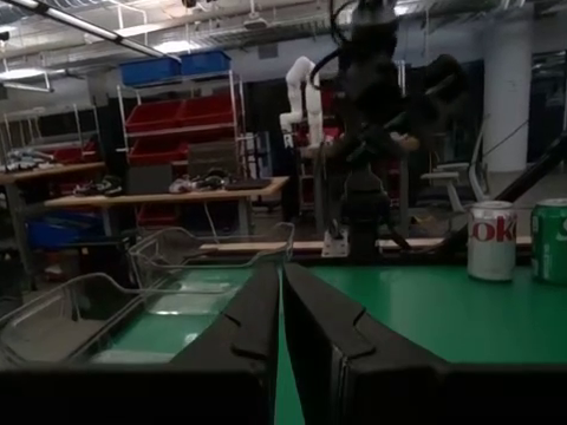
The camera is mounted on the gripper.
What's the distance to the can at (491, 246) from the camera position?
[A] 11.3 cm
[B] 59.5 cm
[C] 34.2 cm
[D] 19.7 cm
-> B
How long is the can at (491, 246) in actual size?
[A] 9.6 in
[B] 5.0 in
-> B
